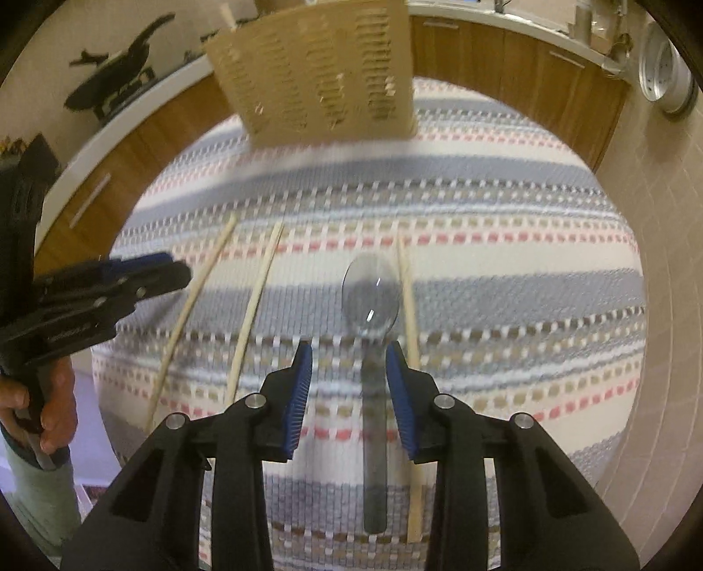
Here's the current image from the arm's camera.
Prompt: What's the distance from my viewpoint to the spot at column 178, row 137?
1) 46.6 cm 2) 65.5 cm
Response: 1

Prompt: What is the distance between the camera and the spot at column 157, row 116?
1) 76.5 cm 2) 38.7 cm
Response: 2

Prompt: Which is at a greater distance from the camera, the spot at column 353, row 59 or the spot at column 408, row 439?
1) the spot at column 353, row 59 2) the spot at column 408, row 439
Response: 1

